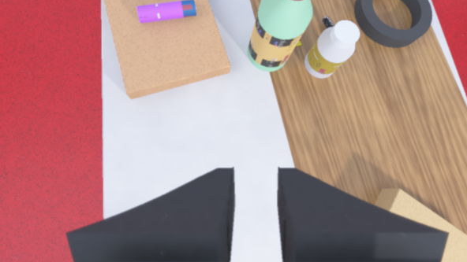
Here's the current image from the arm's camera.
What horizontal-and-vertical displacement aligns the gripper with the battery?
109 millimeters left; 21 millimeters up
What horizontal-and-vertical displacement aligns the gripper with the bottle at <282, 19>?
27 millimeters right; 23 millimeters up
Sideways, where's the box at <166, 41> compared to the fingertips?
112 millimeters left
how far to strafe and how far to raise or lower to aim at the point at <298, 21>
44 millimeters right; 21 millimeters up
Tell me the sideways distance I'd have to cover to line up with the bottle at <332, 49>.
90 millimeters right
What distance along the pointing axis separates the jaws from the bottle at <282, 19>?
229 millimeters
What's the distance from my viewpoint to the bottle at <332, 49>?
377 millimeters
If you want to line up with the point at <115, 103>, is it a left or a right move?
Left
